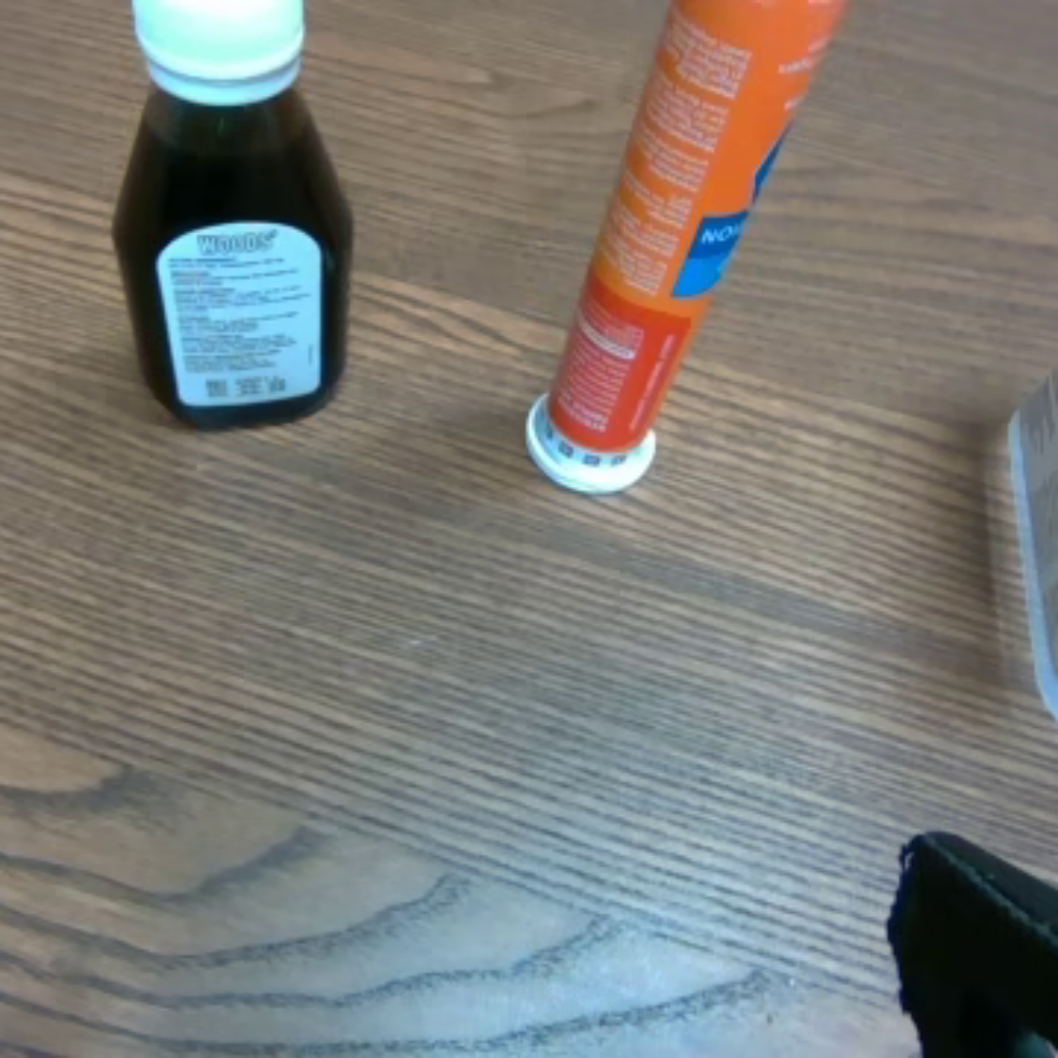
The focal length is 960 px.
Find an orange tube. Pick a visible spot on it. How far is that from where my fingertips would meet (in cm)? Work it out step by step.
Where the fingertips would meet: pixel (427, 869), depth ≈ 9.5 cm
Orange tube: pixel (674, 218), depth ≈ 18.2 cm
Forward = object depth - fingertip depth = 18.2 - 9.5 = 8.7 cm
Right of the fingertips ≈ 4.6 cm
Down from the fingertips ≈ -9.3 cm
Total distance = √(forward² + right² + down²) = √(8.7² + 4.6² + (-9.3)²) = 13.5 cm
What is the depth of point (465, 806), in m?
0.20
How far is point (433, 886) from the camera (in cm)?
18.9
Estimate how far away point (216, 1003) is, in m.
0.17
